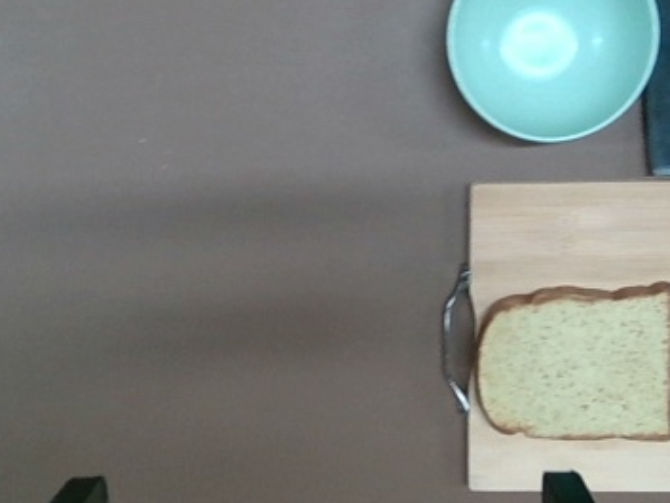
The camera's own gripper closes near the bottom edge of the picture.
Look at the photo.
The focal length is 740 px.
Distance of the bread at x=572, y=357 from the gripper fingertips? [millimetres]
Roughly 396 millimetres.
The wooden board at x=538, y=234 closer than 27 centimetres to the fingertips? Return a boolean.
false
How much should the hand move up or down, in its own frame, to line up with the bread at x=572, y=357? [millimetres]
It's 83 millimetres down in the gripper's frame.
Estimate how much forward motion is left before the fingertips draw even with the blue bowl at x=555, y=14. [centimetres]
Close to 35.7 centimetres.
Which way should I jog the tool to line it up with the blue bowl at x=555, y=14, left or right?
Looks like right.
